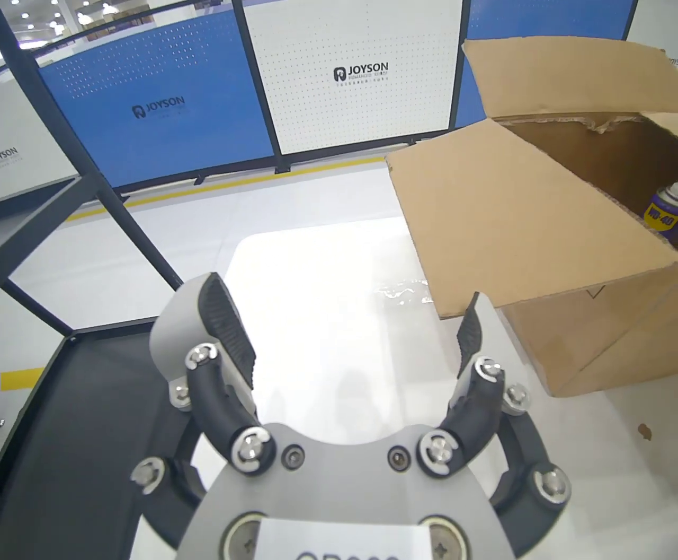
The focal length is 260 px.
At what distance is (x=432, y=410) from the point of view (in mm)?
221

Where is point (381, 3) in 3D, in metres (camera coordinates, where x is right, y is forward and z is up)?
(0.227, 1.508, 1.791)

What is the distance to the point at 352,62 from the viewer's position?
1727 mm

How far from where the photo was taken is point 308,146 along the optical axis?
6.852ft

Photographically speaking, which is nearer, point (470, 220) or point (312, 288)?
point (470, 220)

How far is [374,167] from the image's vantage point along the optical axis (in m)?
2.016

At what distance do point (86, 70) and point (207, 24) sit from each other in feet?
2.937

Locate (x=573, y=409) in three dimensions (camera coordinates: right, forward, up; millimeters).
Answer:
(199, 206, -113)

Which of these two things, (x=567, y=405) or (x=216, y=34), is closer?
(x=567, y=405)

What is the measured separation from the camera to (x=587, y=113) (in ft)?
0.843

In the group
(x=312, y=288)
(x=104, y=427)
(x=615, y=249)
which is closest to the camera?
(x=615, y=249)

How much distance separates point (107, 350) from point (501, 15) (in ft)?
9.257

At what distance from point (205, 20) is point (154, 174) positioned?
1191mm

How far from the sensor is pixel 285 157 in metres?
2.118

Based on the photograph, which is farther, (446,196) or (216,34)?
(216,34)

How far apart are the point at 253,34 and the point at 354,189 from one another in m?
1.190

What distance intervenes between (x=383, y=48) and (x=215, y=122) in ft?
4.349

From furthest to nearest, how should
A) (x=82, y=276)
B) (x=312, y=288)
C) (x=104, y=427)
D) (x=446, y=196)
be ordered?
(x=82, y=276) > (x=104, y=427) > (x=312, y=288) > (x=446, y=196)

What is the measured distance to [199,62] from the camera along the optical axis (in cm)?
159.2

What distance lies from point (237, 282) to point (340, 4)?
6.888 feet

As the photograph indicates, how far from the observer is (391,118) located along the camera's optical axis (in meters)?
2.026

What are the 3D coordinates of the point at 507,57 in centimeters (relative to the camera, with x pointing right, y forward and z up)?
(19.1, 27.7, 26.6)

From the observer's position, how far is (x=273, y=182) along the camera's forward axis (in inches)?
79.64
